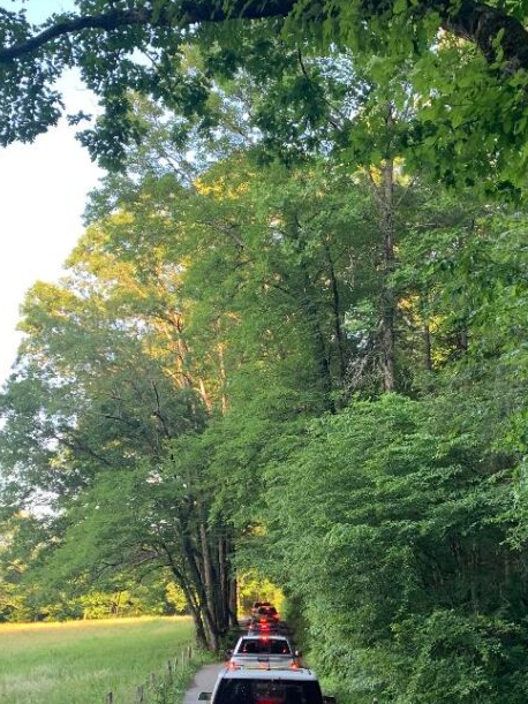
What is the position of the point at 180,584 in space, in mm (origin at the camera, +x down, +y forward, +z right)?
(11788, 39825, -4228)

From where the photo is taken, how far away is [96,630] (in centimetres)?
6837

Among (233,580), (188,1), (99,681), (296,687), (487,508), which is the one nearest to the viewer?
(188,1)

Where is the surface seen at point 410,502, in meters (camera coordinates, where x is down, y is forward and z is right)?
(3.08, 15.96, 3.00)

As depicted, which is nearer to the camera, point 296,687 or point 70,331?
point 296,687

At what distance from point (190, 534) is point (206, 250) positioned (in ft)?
52.6

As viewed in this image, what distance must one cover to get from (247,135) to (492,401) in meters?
14.0

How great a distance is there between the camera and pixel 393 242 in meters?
22.4

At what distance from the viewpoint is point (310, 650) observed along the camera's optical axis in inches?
1054

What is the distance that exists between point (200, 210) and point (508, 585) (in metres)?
14.2

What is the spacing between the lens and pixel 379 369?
22469mm

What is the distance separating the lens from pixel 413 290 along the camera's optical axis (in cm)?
2249

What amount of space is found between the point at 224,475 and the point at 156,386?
7951 mm

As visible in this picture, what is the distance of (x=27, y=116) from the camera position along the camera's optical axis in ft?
27.1

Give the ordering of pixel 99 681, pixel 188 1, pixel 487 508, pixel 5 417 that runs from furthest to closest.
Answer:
pixel 5 417 → pixel 99 681 → pixel 487 508 → pixel 188 1

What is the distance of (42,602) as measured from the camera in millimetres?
32363

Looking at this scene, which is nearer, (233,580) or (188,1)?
(188,1)

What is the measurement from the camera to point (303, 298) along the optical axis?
2489 cm

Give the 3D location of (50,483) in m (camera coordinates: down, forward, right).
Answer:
(5.71, 34.66, -9.22)

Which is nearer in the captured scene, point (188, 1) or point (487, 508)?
point (188, 1)

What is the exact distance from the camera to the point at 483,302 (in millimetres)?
7918

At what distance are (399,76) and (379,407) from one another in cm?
1167

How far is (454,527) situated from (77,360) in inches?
821
